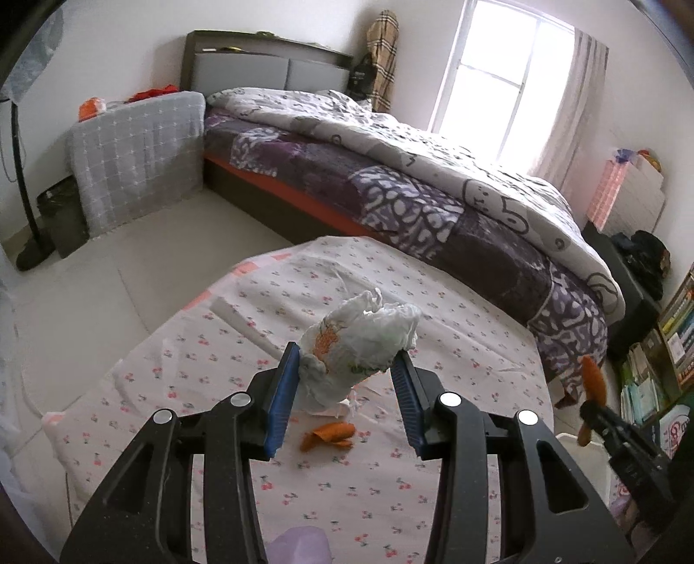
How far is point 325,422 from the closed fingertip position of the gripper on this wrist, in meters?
0.20

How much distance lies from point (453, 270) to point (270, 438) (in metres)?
0.58

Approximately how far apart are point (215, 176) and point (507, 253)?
1215 mm

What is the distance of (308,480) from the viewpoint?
0.23 meters

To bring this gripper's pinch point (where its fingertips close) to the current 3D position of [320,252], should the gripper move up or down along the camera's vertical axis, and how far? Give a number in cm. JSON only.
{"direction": "up", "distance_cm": 10.0}

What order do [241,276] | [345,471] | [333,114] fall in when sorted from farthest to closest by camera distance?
[333,114], [241,276], [345,471]

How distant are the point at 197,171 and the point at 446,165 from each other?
3.567 ft

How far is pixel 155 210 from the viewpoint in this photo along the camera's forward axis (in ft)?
3.20

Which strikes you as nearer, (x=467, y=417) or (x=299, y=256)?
(x=467, y=417)

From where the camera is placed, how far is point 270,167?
2.656 ft

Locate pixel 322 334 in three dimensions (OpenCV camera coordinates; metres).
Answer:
(-0.012, 0.024, 0.129)

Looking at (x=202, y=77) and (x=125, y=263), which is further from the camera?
(x=202, y=77)

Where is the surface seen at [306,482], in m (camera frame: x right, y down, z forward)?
(-0.044, 0.210, 0.226)

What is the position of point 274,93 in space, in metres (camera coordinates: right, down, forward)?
(-0.443, -1.173, 1.293)

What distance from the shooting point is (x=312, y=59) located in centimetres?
151.1

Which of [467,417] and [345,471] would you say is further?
[345,471]

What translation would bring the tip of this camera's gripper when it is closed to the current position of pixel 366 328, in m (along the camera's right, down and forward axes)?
(0.009, -0.015, -0.011)

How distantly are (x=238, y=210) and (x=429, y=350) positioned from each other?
1021 millimetres

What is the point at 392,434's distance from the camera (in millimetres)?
285

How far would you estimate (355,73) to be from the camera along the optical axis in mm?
1814

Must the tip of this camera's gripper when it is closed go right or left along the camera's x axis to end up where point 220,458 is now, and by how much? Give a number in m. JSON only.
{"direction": "left", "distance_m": 0.031}

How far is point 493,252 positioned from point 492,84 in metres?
2.36

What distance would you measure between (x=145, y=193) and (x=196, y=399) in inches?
42.84

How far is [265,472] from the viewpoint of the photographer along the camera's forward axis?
8.84 inches

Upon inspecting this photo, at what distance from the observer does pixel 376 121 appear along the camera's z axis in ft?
4.81

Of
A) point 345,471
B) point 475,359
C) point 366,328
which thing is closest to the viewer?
point 366,328

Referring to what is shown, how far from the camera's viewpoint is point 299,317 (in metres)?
0.38
